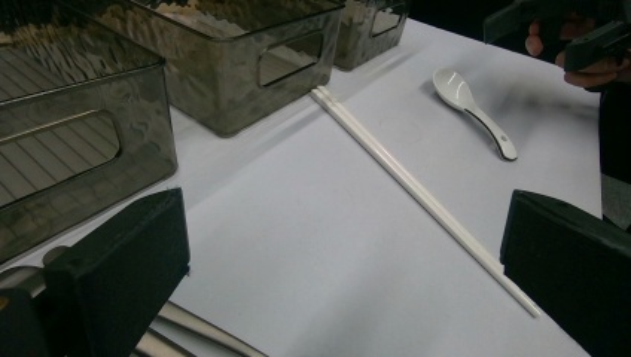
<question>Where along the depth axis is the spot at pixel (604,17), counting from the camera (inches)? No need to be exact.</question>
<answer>10</answer>
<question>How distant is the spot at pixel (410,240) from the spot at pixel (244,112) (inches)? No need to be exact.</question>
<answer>6</answer>
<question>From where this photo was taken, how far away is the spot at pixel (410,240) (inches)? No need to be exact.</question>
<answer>8</answer>
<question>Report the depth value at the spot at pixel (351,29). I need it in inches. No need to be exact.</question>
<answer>13</answer>
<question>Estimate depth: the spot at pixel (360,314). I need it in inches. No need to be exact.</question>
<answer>7</answer>
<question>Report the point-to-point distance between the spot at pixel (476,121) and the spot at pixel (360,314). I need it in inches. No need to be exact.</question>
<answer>10</answer>
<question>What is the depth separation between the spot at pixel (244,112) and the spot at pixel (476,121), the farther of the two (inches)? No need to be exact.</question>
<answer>3</answer>
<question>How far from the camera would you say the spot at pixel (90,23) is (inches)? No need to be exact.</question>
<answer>8</answer>
